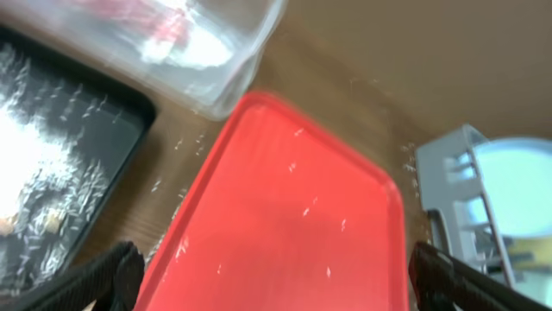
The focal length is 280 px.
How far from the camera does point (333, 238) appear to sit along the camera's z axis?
1.133 ft

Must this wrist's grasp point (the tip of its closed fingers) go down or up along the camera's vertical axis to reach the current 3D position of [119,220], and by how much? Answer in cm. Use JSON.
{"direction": "down", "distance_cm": 2.1}

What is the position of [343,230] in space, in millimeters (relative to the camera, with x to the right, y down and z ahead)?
(87, 95, 361)

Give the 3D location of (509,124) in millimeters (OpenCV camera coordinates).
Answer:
(569, -77, 676)

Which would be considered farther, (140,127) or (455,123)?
(455,123)

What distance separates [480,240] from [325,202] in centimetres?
23.6

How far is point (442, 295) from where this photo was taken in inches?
3.09

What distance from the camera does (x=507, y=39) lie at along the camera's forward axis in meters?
0.534

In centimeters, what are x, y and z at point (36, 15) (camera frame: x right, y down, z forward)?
(-24.7, -14.6, 28.7)

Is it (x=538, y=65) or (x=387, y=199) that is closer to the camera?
(x=387, y=199)

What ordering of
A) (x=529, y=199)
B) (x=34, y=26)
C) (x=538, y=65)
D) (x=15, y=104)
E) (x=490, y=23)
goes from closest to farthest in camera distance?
(x=15, y=104), (x=34, y=26), (x=529, y=199), (x=490, y=23), (x=538, y=65)

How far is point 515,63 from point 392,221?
45.0cm

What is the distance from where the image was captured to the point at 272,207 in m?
0.322

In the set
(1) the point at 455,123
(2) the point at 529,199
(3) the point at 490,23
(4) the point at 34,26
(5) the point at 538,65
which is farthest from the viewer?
(1) the point at 455,123

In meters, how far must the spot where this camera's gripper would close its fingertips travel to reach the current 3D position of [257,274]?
0.198

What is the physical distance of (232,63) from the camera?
40.1 cm

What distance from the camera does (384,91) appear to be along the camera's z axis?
630 millimetres

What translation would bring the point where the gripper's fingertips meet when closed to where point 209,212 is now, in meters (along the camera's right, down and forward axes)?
(-0.066, 0.023, 0.186)

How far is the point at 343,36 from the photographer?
1.957 feet

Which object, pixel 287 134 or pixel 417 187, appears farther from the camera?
pixel 417 187

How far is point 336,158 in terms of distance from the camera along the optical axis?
0.424 metres

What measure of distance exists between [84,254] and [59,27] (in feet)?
0.794

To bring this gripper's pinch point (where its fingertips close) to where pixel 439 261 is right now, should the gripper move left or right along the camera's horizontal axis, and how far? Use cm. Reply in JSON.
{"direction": "right", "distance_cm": 4.7}

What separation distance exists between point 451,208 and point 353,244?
200 mm

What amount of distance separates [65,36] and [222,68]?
17.4 centimetres

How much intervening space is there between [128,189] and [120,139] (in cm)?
5.3

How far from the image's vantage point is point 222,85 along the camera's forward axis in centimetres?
36.6
